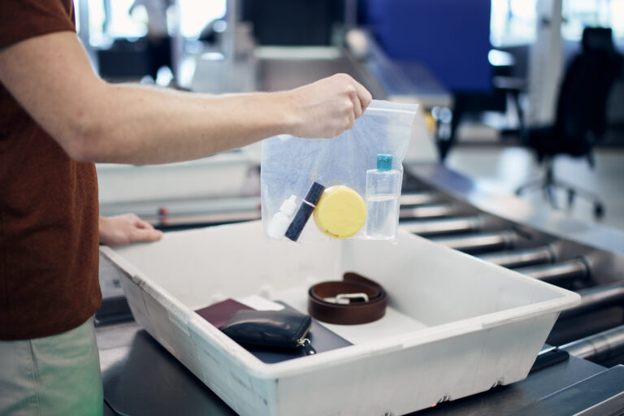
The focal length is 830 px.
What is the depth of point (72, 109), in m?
0.834
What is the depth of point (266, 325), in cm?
108.4
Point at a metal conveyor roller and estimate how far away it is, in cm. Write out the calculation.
Pixel: (480, 241)
Opposite edges: (432, 240), (517, 238)
Size in the image = sqrt((517 - 432)^2 + (240 - 238)^2) = 85 px
Actual size: about 19.6 cm
Depth = focal length * actual size / size in the image = 830 * 19.6 / 85 = 191.4 cm
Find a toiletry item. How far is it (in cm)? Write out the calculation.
Pixel: (383, 199)
Opposite edges: (381, 239), (384, 154)
Size in the image = sqrt((384 - 381)^2 + (239 - 154)^2) = 85 px
Actual size: about 11.6 cm
Depth = focal length * actual size / size in the image = 830 * 11.6 / 85 = 113.3 cm
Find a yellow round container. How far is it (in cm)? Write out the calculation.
Pixel: (340, 212)
Opposite edges: (334, 237), (347, 186)
Size in the image = sqrt((347 - 334)^2 + (237 - 186)^2) = 53 px
Actual size: about 6.7 cm
Depth = focal length * actual size / size in the image = 830 * 6.7 / 53 = 104.9 cm
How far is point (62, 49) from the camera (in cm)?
83.3
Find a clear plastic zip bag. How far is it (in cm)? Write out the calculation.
Pixel: (337, 179)
Opposite edges: (262, 222), (410, 134)
Size in the image = sqrt((410 - 262)^2 + (222 - 134)^2) = 172 px
Actual size: about 23.0 cm
Depth = focal length * actual size / size in the image = 830 * 23.0 / 172 = 111.0 cm
